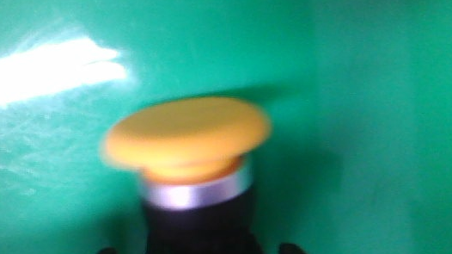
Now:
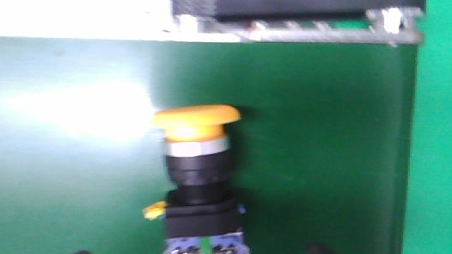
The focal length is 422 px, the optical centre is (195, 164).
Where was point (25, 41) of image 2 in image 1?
out of view
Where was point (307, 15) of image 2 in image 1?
out of view
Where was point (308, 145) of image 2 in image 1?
out of view
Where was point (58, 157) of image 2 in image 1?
out of view
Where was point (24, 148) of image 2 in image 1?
out of view
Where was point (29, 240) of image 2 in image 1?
out of view
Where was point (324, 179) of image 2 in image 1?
out of view
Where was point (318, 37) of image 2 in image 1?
out of view
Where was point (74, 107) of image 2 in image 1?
out of view
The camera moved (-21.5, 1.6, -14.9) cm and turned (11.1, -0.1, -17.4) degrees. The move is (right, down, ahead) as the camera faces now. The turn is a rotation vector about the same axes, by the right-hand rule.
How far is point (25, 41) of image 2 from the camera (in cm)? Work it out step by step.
Match in image 1: out of view, so can't triangulate
Depth by eye ≈ 20.0 cm
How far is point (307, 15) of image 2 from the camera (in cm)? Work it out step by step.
Match in image 1: out of view, so can't triangulate
Depth by eye ≈ 21.1 cm
